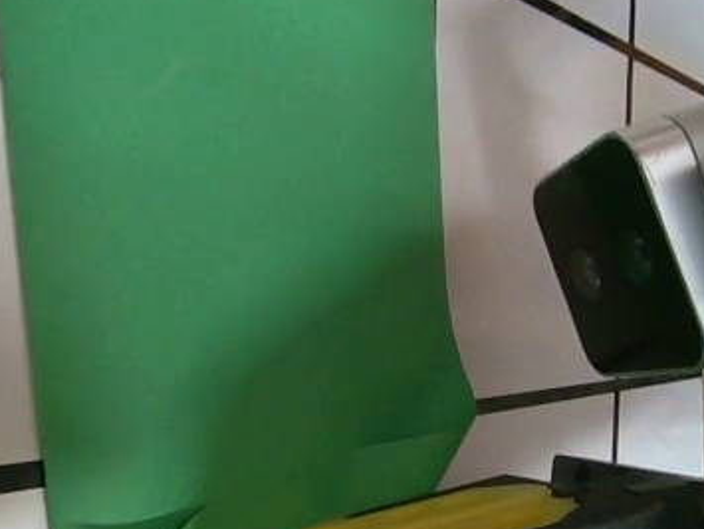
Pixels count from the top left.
Is the sheet at x=231, y=222 or the point at x=387, y=488 the nearer one?
Options: the sheet at x=231, y=222 | the point at x=387, y=488

the sheet at x=231, y=222

the point at x=502, y=516 further from lens than the point at x=369, y=415
Options: Yes | No

No

If I'm looking through this camera, how far away is the point at x=278, y=139?
Options: 6.9 cm | 13.9 cm

13.9 cm

